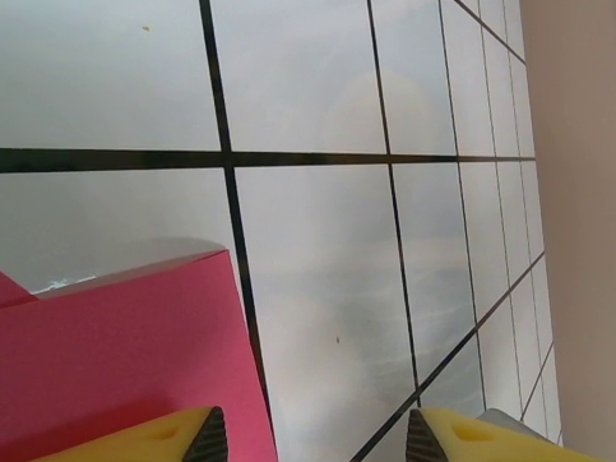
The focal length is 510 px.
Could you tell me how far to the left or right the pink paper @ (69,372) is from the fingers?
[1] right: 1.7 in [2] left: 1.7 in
[2] left: 1.7 in
